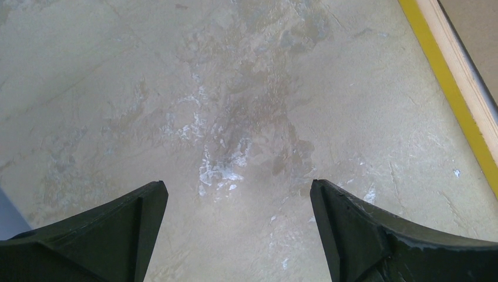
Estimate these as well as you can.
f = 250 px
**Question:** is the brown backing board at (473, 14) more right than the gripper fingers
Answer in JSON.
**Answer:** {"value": true}

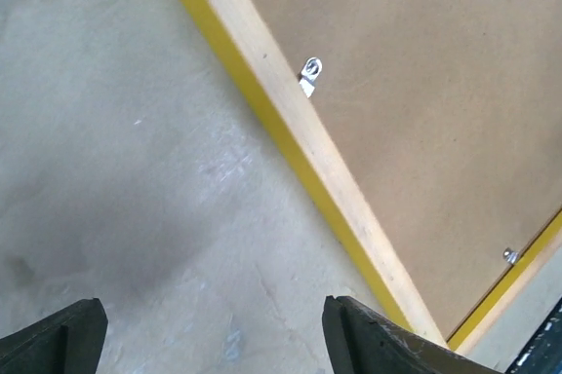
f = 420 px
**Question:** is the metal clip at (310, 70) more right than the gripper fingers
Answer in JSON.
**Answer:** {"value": true}

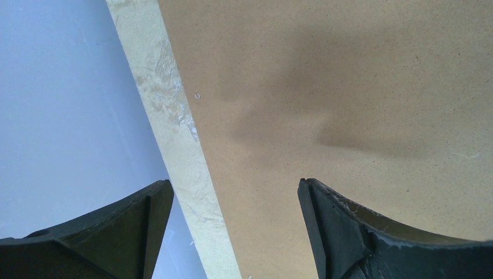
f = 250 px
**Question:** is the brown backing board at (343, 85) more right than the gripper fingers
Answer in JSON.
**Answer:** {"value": true}

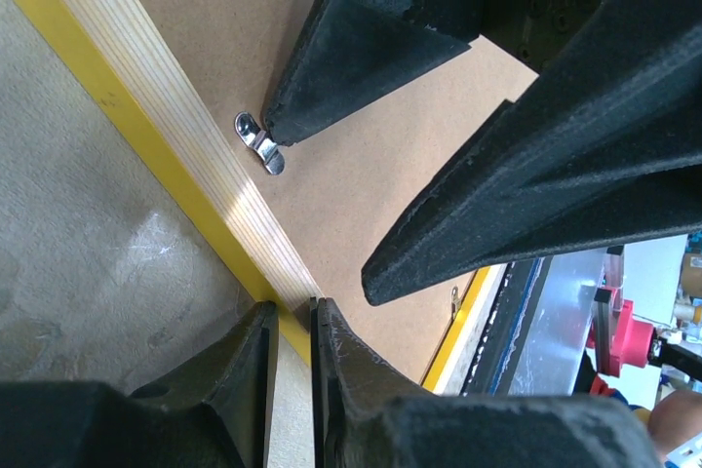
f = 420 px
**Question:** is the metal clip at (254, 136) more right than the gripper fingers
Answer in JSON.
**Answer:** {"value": false}

